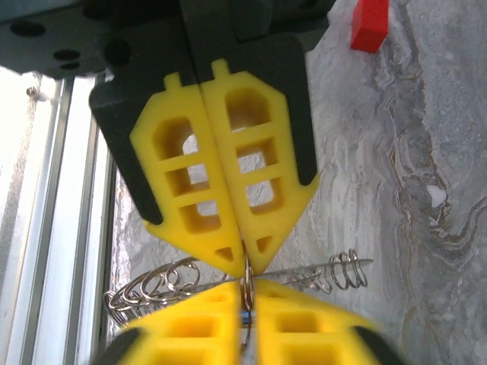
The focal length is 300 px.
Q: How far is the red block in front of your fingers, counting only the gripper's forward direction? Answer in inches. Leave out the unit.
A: 11.4
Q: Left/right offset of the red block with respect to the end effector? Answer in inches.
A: 5.3 right
